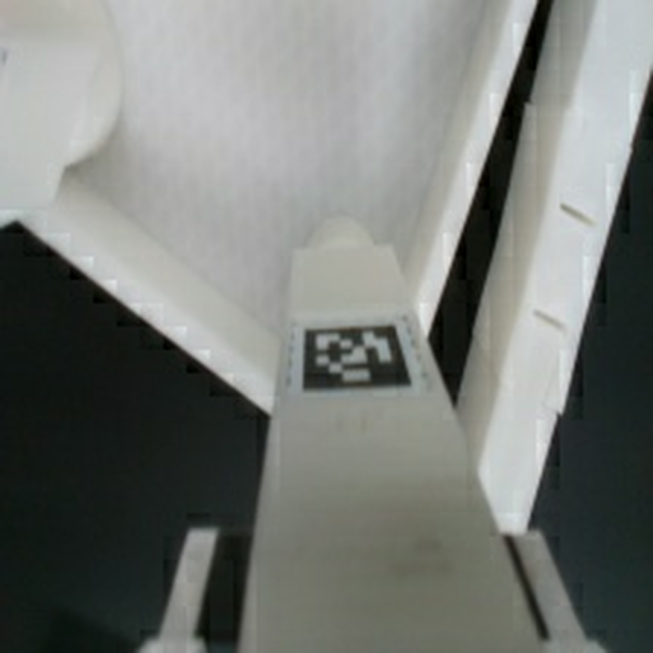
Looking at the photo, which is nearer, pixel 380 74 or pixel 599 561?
pixel 380 74

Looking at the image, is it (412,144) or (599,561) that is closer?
(412,144)

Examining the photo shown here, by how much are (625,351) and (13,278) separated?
0.23m

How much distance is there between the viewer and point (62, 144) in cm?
13.8

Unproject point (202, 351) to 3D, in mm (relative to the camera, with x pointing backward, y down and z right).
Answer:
(-148, 5, -41)

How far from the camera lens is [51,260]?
0.17 metres

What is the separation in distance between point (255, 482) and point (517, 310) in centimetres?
10.5

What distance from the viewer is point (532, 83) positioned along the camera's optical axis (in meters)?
0.16

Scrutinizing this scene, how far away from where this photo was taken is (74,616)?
195mm

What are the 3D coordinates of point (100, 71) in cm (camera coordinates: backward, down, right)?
(-14.8, -4.5, -7.4)

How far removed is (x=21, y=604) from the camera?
0.20 meters

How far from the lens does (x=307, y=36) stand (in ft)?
0.51

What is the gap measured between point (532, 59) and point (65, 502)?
200mm

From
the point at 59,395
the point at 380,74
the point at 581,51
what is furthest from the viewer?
the point at 59,395

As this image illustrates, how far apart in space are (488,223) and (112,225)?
0.13m

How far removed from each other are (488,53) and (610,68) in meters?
0.03

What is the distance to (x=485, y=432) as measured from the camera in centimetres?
15.0

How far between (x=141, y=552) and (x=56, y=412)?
4.5cm

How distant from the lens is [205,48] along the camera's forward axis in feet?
0.52

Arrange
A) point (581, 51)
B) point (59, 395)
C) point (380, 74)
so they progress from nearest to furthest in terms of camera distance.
point (581, 51) < point (380, 74) < point (59, 395)

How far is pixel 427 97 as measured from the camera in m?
0.16

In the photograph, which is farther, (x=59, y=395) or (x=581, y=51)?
(x=59, y=395)

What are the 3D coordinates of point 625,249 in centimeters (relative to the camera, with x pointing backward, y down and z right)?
(-17.0, -1.5, 10.8)
